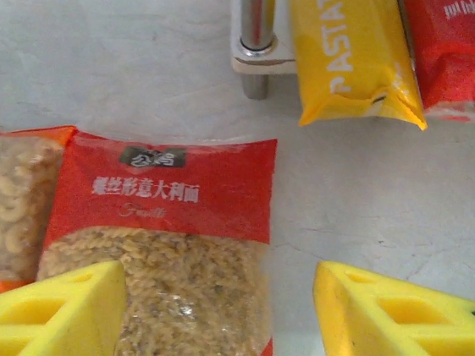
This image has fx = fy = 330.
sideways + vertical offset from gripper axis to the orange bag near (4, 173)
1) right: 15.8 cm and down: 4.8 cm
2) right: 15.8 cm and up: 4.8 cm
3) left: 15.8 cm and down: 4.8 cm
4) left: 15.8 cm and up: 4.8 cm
3)
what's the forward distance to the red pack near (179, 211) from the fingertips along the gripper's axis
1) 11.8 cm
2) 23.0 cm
1)
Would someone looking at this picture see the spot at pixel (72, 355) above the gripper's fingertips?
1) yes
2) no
2)
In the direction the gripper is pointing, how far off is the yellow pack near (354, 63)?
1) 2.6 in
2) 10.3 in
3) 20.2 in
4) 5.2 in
4)
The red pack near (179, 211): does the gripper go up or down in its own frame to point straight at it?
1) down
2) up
1)
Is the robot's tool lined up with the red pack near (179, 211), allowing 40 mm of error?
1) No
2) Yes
1)
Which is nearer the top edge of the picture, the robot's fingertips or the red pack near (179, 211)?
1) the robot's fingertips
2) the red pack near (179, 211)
2)
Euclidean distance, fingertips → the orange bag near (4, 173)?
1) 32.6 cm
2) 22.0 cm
2)
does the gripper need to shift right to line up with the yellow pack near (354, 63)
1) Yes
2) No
1)
